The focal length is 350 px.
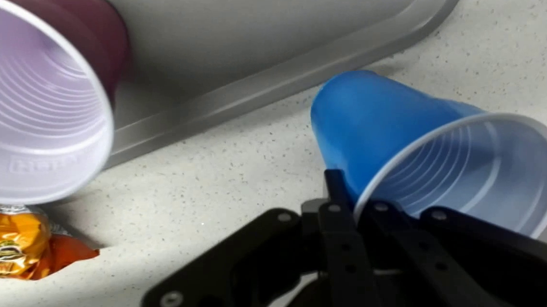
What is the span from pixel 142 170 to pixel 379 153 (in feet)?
0.75

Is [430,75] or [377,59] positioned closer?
[377,59]

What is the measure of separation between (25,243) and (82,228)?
75mm

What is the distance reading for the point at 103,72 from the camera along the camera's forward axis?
0.15 m

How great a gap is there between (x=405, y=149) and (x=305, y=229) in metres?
0.05

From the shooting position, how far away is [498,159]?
168 mm

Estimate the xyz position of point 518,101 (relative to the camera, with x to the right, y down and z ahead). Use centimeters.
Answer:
(22.3, -4.7, 32.0)

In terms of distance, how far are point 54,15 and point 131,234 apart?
0.25m

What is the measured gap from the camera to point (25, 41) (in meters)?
0.20

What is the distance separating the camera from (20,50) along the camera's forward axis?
0.20 metres

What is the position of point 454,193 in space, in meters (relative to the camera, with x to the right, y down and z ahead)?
(0.097, 0.022, 0.188)

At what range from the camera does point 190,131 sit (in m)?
0.27

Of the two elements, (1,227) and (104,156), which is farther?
(1,227)

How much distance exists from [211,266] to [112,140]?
0.278 ft

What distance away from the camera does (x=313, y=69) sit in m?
0.26

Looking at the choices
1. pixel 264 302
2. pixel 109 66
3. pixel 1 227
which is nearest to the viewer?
pixel 264 302

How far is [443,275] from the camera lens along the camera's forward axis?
0.08m

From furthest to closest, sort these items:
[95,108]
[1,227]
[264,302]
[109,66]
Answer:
1. [1,227]
2. [95,108]
3. [109,66]
4. [264,302]

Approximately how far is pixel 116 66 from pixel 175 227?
188 mm

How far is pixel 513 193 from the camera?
164mm

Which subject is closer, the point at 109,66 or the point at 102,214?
the point at 109,66

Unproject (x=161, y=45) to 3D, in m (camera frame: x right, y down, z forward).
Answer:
(-0.079, -0.076, 0.249)

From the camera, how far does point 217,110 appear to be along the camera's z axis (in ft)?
0.88
